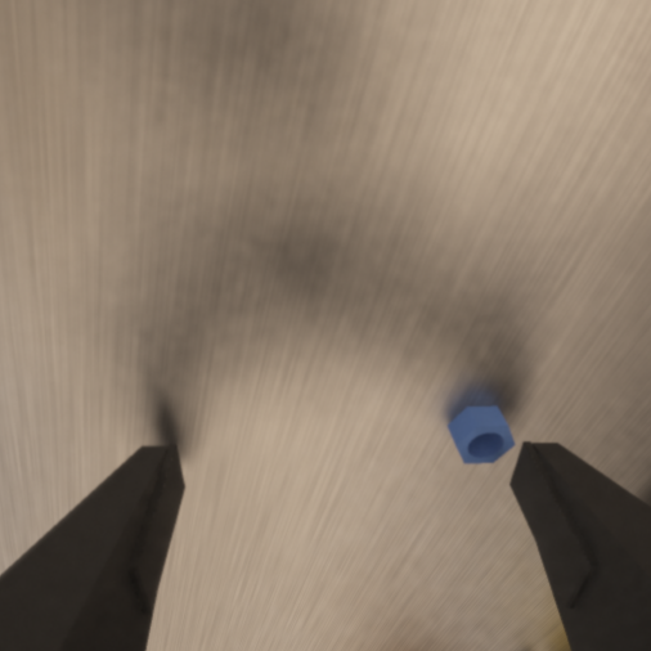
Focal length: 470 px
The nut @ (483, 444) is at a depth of 12 centimeters.
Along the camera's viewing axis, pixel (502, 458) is 13 centimeters out.
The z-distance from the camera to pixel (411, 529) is 14 centimeters.
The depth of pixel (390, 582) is 16 centimeters.
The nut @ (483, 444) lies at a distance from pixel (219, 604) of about 10 centimeters.
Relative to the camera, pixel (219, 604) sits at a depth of 16 centimeters.
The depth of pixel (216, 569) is 14 centimeters.
